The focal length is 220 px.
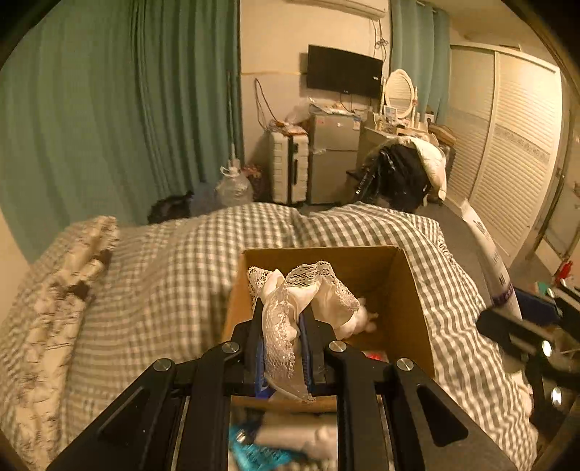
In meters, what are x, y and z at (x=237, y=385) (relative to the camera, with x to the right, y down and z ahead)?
(-0.015, 0.045, 0.063)

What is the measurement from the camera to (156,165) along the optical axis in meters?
1.766

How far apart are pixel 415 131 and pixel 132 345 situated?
2.432 metres

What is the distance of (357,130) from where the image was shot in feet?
5.144

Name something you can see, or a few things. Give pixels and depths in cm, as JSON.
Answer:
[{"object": "open cardboard box", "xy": [406, 287], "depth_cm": 25.1}, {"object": "gingham-covered bed", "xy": [152, 275], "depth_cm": 34.3}]

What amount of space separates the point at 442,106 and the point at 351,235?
2615mm

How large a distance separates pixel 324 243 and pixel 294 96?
1803 millimetres

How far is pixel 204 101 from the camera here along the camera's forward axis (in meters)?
1.576

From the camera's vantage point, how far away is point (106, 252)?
0.371 meters

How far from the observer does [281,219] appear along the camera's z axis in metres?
0.468

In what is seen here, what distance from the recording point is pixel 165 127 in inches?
63.87

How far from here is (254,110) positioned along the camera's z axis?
1685mm

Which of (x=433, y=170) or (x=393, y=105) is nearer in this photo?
(x=433, y=170)

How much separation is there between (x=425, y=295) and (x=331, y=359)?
328 mm

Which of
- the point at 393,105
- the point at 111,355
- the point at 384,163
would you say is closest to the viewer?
the point at 111,355

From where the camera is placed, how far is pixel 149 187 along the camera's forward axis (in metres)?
1.763

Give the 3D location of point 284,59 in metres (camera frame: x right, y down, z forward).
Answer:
(0.030, -1.611, 1.407)

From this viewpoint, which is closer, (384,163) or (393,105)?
(384,163)
